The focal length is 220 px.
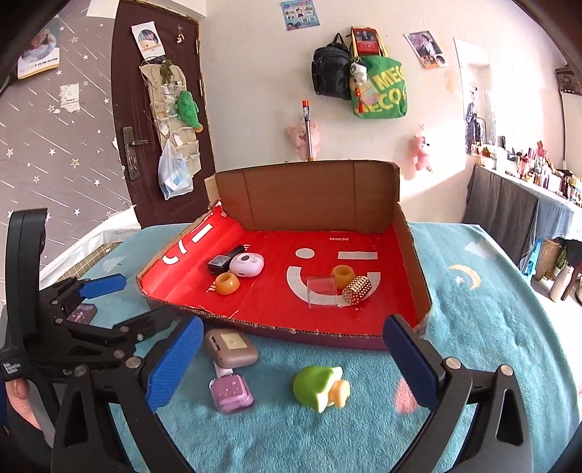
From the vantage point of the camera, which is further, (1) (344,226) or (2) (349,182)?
(1) (344,226)

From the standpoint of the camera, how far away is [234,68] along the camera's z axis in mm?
1061

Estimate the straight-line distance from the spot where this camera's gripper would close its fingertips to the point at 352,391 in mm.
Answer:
115

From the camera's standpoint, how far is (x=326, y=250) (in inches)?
14.99

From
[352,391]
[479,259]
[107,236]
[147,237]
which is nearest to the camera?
[352,391]

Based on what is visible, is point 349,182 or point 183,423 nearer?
point 183,423

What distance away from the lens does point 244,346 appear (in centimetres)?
21.0

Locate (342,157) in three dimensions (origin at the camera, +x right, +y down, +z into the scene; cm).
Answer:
(31.6, -59.7, 128.6)

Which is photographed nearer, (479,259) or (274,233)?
(479,259)

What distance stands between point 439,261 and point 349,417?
0.947ft

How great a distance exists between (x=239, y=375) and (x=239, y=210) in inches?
13.76

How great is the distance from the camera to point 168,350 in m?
0.075

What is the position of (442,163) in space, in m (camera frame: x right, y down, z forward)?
(0.985, -0.583, 1.133)

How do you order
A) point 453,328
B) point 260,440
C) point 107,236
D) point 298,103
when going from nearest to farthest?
point 260,440 → point 453,328 → point 107,236 → point 298,103

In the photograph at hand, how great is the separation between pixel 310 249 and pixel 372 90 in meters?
1.065

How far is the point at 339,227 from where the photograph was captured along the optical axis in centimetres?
41.8

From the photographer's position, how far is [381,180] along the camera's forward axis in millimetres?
347

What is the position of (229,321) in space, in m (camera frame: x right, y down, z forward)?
(-0.063, 0.070, 0.214)

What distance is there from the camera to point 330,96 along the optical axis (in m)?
1.028

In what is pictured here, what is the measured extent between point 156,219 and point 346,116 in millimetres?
1219

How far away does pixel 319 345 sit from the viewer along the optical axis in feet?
0.728

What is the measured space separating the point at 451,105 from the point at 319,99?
874 mm

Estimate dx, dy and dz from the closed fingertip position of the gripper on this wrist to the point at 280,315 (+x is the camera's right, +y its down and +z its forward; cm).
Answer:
(-1.5, 3.9, 13.5)

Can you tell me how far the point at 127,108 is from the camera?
648 millimetres

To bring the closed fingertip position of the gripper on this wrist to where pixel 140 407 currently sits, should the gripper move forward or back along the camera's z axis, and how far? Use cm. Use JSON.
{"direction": "back", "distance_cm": 8.6}

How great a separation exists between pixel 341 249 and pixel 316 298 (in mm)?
128

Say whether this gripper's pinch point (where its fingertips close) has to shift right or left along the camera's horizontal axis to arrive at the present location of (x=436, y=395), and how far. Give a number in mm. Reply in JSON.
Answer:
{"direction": "right", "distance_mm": 49}
